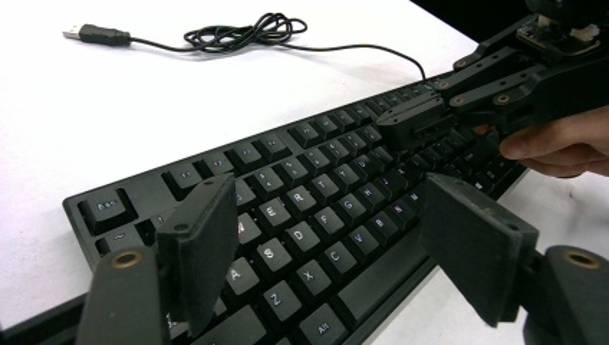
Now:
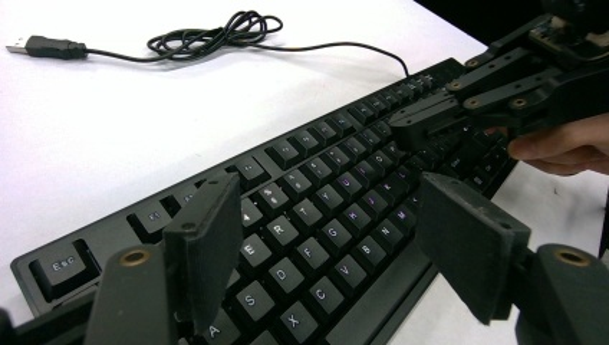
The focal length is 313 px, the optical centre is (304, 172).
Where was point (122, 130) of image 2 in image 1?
[158, 107]
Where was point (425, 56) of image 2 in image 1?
[443, 64]
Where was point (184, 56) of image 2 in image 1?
[215, 49]
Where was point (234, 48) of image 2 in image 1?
[262, 45]
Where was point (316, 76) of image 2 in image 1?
[337, 75]
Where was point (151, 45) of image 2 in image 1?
[187, 37]
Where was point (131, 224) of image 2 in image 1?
[165, 181]
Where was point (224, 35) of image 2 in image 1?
[253, 33]
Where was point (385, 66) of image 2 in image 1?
[401, 70]
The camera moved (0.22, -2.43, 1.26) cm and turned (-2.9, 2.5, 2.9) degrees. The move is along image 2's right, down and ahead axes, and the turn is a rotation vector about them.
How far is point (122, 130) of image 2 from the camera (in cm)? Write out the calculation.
Same point in image 1: (158, 107)
Lens distortion: small
Corrected for the turn = (158, 107) rotated by (2.9, -2.5, -2.9) degrees = (136, 97)
Disparity in y = 97 - 130 = -33 px
Pixels from centre = 97 - 172 = -75 px
Depth = (focal length * move down - pixels from centre * move ahead) / disparity = (313 * (-2.43) - (-75) * 1.26) / (-33) = (-760.59 - (-94.5)) / (-33) = -666.09 / (-33) = 20.2 cm
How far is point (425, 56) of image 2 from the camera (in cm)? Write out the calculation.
Same point in image 1: (443, 64)
Lens distortion: small
Corrected for the turn = (443, 64) rotated by (2.9, -2.5, -2.9) degrees = (423, 41)
Disparity in y = 41 - 56 = -15 px
Pixels from centre = 41 - 172 = -131 px
Depth = (focal length * move down - pixels from centre * move ahead) / disparity = (313 * (-2.43) - (-131) * 1.26) / (-15) = (-760.59 - (-165.06)) / (-15) = -595.53 / (-15) = 39.7 cm
